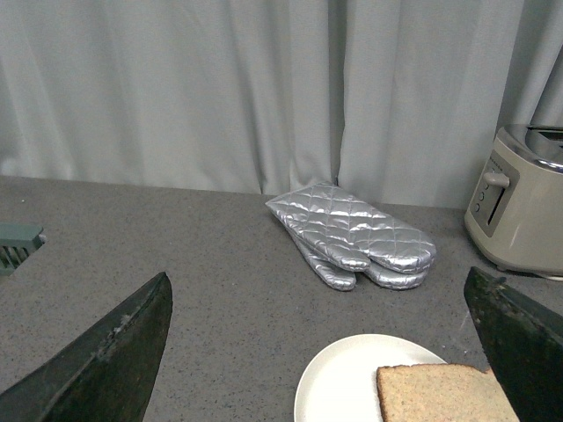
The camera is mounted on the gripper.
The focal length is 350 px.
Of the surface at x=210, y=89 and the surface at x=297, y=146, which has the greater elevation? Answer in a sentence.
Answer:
Of the surface at x=210, y=89 and the surface at x=297, y=146, the surface at x=210, y=89 is higher.
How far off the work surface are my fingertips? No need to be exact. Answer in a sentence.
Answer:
The fingertips are 28 cm off the work surface.
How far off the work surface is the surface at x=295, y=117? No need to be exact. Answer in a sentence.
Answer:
Measured up from the work surface, the surface at x=295, y=117 is at 17 cm.
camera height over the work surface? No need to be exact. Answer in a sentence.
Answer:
The lens's height over the work surface is 35 cm.
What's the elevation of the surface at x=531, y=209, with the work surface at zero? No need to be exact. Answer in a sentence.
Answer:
The surface at x=531, y=209 is 11 cm above the work surface.
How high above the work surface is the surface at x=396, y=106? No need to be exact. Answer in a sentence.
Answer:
Relative to the work surface, the height of the surface at x=396, y=106 is 19 cm.
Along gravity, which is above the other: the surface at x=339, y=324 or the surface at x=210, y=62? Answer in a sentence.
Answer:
Of the surface at x=339, y=324 and the surface at x=210, y=62, the surface at x=210, y=62 is higher.
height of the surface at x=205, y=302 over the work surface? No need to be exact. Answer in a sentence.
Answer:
The surface at x=205, y=302 is 0 cm above the work surface.
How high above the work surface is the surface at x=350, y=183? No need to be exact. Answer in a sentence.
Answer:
Measured up from the work surface, the surface at x=350, y=183 is at 5 cm.
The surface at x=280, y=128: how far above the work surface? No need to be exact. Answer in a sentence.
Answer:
The surface at x=280, y=128 is 14 cm above the work surface.
